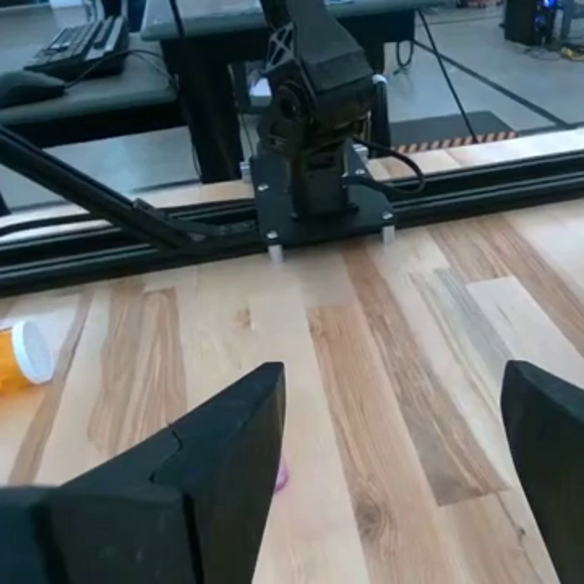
- Is 'go left' good advice for getting the gripper to the white cap located at 33,354, judging by the camera view?
(A) yes
(B) no
- A
- If a tool sits on the right side of the white cap located at 33,354 in the camera's view and pushes it sideways, will the white cap located at 33,354 move away from the gripper?
(A) no
(B) yes
- B
